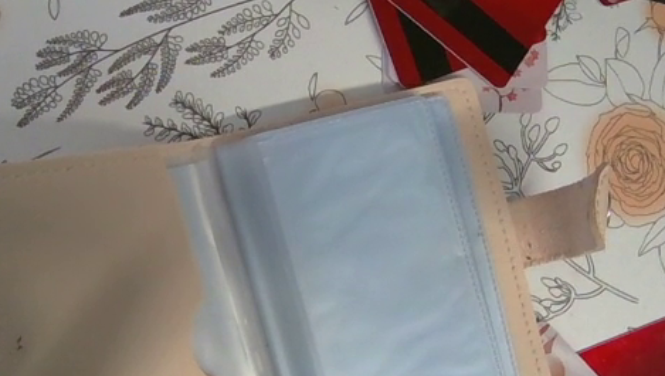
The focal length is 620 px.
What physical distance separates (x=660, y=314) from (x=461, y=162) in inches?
3.52

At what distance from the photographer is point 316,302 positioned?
0.17m

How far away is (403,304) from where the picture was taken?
17.6 centimetres

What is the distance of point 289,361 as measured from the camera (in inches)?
6.61

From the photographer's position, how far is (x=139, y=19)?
0.561ft

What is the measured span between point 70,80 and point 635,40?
0.600 feet

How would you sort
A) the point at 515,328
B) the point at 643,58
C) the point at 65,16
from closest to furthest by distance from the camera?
the point at 65,16, the point at 515,328, the point at 643,58

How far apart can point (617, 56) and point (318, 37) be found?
0.10m

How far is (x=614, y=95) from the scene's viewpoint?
212mm

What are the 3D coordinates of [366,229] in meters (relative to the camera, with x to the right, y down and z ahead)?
(0.009, 0.012, 0.173)

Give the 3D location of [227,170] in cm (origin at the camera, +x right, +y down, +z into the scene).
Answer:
(-2.9, -0.5, 16.6)

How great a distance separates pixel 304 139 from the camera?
0.17 metres

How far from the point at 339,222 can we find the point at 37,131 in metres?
0.09

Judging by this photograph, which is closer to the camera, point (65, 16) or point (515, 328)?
point (65, 16)

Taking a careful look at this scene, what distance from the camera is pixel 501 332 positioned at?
0.615 ft

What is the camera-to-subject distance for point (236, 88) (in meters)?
0.18

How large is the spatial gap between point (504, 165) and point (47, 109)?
0.14m

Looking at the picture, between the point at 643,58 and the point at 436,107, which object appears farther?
the point at 643,58

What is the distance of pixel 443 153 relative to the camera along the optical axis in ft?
0.60

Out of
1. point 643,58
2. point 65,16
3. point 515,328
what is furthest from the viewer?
point 643,58

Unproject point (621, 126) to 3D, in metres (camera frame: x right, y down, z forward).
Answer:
(0.096, -0.020, 0.211)

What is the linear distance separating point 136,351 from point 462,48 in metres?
0.13

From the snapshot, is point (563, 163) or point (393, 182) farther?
point (563, 163)
